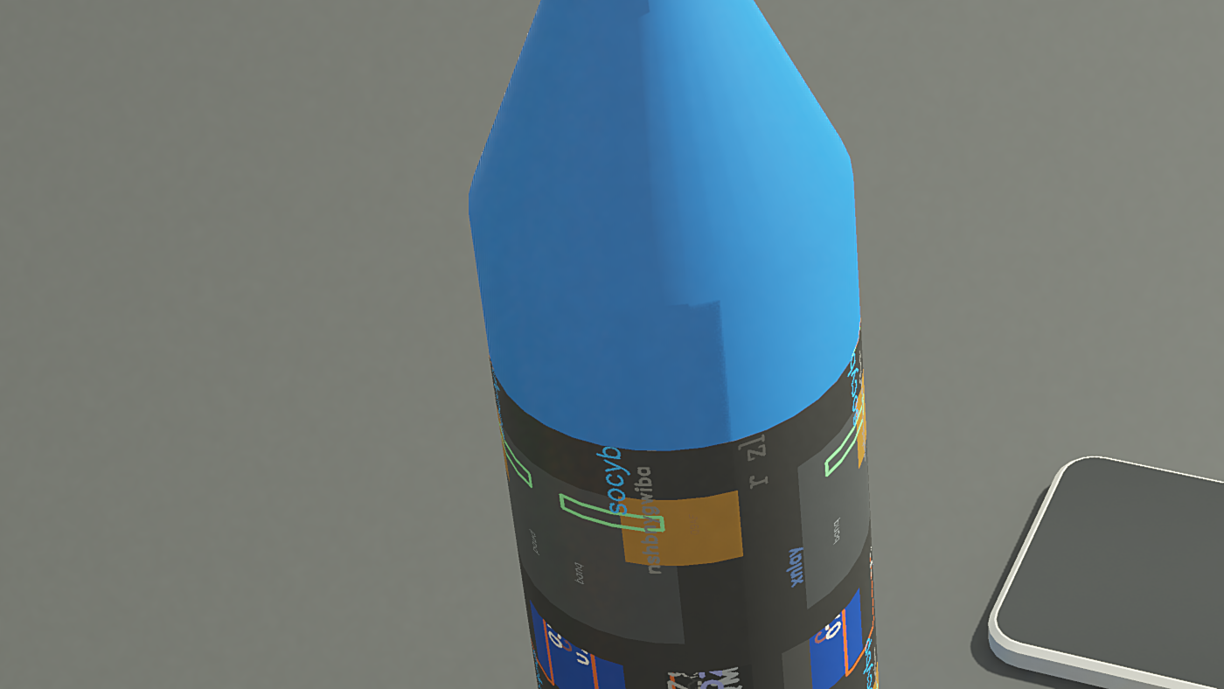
The z-distance from the camera to point (358, 73) is 98.8 centimeters.
A string stretched from point (1142, 640) to point (608, 15) would measure 26.0 centimeters.
Of the two, point (1142, 640) and point (781, 622), the one nearest the camera is point (781, 622).
The distance from the camera to point (4, 559) is 82.4 centimeters.
In this photo, of point (74, 99) and point (608, 15), the more distant one is point (74, 99).
Point (643, 558) appears at a camera distance of 62.6 centimeters.
